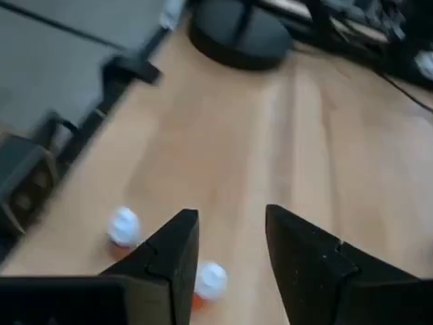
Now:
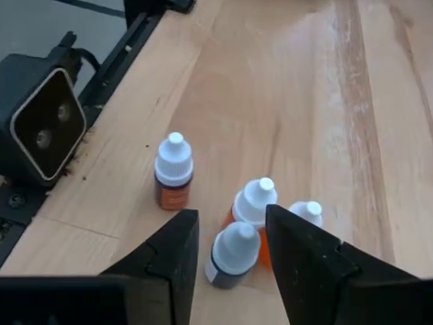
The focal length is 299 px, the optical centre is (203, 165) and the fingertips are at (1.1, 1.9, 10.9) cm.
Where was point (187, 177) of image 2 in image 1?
[131, 238]
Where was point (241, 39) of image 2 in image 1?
[195, 113]
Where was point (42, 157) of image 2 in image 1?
[19, 213]
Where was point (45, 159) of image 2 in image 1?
[21, 214]
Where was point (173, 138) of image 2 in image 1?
[123, 211]
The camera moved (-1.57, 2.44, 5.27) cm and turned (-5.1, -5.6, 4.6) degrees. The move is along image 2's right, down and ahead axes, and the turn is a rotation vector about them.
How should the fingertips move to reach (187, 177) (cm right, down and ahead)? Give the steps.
Same point in image 1: (131, 238)
Lens distortion: small
With the camera's turn undone = (131, 238) rotated by (5.1, 5.6, -4.6) degrees = (167, 213)
Shift in y = 213 - 177 = 36 px
Pixels from centre = 213 - 165 = 48 px
Depth = (focal length × move down - pixels from centre × move ahead) / shift = (299 × 2.44 - 48 × 5.27) / 36 = (729.56 - 252.96) / 36 = 476.6 / 36 = 13.2 cm
Right of the camera = (x - centre x) × depth / focal length = (187 - 203) × 13.2 / 299 = -0.7 cm
Down from the camera = (y - centre y) × depth / focal length = (177 - 165) × 13.2 / 299 = 0.5 cm
From the fingertips = (right, down, depth) - fingertips = (-0.7, 0.5, 13.2) - (1.1, 1.9, 10.9) = (-1.8, -1.4, 2.3) cm
Between the fingers? no
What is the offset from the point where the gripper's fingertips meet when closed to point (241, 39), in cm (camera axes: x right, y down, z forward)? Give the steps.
Same point in image 1: (195, 113)
Lens distortion: small
With the camera's turn undone = (195, 113) rotated by (5.1, 5.6, -4.6) degrees = (219, 85)
Shift in y = 85 - 39 = 46 px
Pixels from centre = 85 - 165 = -80 px
Depth = (focal length × move down - pixels from centre × move ahead) / shift = (299 × 2.44 - (-80) × 5.27) / 46 = (729.56 - (-421.6)) / 46 = 1151.16 / 46 = 25.0 cm
Right of the camera = (x - centre x) × depth / focal length = (241 - 203) × 25.0 / 299 = 3.2 cm
Down from the camera = (y - centre y) × depth / focal length = (39 - 165) × 25.0 / 299 = -10.5 cm
From the fingertips = (right, down, depth) - fingertips = (3.2, -10.5, 25.0) - (1.1, 1.9, 10.9) = (2.1, -12.4, 14.1) cm
Between the fingers? no
